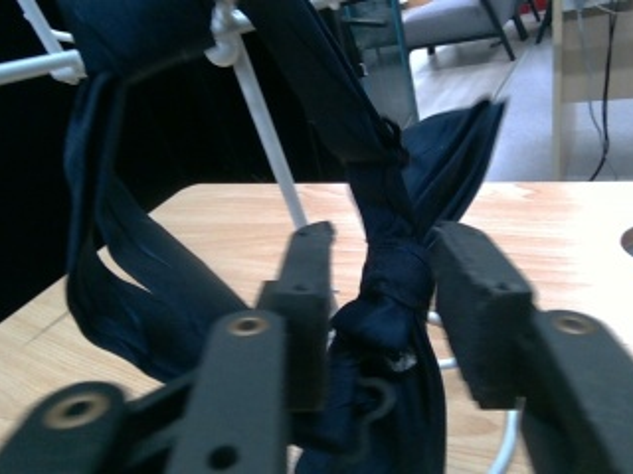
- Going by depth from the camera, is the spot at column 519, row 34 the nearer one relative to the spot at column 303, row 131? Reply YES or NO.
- NO
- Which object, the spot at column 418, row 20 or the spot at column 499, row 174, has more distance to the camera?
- the spot at column 418, row 20
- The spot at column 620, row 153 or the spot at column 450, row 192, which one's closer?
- the spot at column 450, row 192
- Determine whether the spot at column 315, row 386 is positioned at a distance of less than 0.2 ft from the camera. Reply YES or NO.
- NO
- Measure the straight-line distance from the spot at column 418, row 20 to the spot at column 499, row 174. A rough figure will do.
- about 5 ft
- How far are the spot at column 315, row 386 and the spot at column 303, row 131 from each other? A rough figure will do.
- about 4 ft
